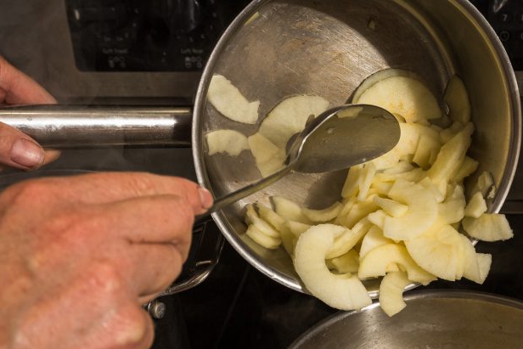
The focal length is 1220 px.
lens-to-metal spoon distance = 70 cm.
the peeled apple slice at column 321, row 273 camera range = 70 cm.
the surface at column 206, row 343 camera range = 82 cm.
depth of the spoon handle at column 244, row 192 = 63 cm.
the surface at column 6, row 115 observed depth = 67 cm.
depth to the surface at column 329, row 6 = 73 cm.
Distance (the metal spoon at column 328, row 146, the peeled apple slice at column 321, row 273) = 7 cm.
